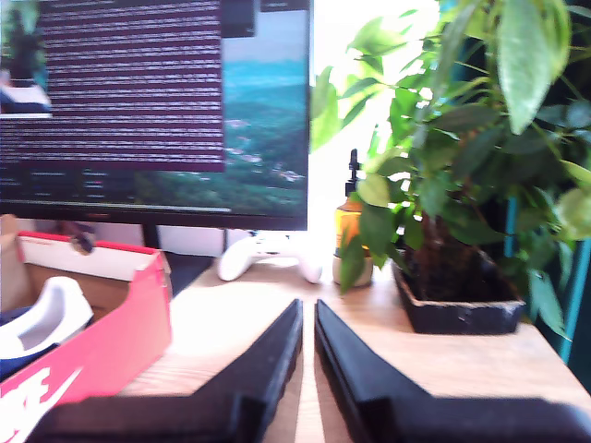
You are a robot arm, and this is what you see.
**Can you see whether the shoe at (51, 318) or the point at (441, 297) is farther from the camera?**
The point at (441, 297) is the more distant one.

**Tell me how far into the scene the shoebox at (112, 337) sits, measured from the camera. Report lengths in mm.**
Estimated at 371 millimetres.

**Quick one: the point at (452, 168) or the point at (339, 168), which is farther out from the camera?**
The point at (339, 168) sits farther back.

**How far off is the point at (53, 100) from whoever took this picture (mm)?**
Depth: 522 millimetres.

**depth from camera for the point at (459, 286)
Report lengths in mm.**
The camera is 531 millimetres from the point at (459, 286).

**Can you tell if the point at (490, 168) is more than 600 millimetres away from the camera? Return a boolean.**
false

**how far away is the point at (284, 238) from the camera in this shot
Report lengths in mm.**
The depth is 625 millimetres.

